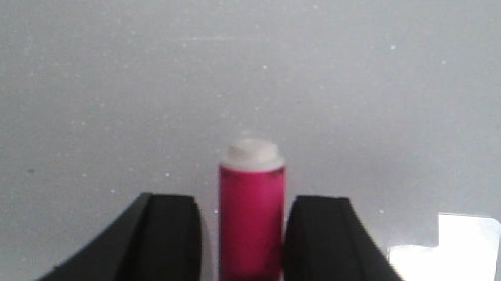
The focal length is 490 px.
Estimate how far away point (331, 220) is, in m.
0.102
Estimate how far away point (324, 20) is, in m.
0.121
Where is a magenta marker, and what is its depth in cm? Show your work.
Location: (252, 242)
Edges: (219, 262), (281, 262)
Span in the image = 281 - 219 = 62 px
True span ≈ 1.5 cm
Distance = focal length * true span / span in the image = 490 * 1.5 / 62 = 11.9 cm
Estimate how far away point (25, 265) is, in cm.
12.7
